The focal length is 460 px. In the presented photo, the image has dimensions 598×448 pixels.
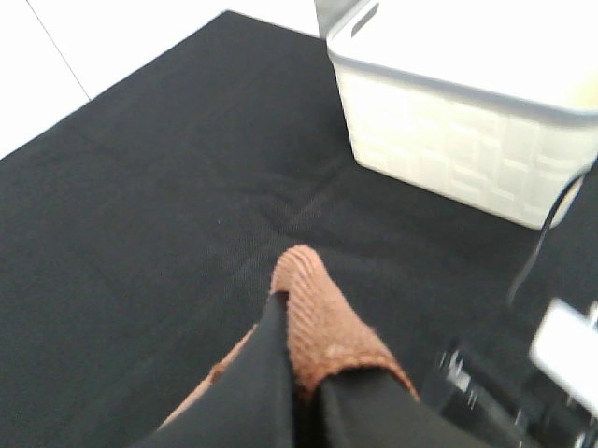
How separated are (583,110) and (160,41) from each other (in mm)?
848

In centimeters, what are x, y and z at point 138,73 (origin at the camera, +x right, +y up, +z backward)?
(-35.1, 28.9, -102.7)

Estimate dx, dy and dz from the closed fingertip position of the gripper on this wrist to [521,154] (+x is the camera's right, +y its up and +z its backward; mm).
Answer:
(255, 88, -408)

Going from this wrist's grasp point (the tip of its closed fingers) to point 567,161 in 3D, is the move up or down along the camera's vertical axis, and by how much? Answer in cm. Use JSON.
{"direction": "up", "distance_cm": 7.8}

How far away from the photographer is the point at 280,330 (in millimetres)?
94

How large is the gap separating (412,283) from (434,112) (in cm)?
21.3

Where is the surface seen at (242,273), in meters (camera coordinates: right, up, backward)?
(-0.077, -0.097, -0.646)

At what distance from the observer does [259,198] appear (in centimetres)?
72.6

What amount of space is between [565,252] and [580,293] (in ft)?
0.184

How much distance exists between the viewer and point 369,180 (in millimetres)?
703

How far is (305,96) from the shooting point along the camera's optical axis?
2.829ft

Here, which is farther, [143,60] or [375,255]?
[143,60]

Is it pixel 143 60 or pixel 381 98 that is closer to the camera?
pixel 381 98

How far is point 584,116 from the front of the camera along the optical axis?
1.501 ft

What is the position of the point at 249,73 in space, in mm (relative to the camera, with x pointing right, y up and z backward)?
(-99, 268, -947)

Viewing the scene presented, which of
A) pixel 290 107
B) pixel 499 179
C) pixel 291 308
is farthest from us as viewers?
pixel 290 107

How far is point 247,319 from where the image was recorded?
23.63 inches

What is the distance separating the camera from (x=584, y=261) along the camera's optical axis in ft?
1.838

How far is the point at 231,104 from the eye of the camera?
0.893 m

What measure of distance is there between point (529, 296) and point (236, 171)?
46.7 cm

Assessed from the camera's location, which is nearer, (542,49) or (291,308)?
(291,308)

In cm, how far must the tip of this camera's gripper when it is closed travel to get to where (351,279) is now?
49.3

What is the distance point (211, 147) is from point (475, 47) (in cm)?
45.7

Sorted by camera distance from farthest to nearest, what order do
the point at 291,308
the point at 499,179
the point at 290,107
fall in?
the point at 290,107 → the point at 499,179 → the point at 291,308

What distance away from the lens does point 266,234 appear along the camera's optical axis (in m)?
0.678

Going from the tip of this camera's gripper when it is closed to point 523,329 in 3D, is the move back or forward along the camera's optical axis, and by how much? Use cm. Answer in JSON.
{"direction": "forward", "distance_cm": 40.2}

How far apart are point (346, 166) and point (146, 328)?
37.6cm
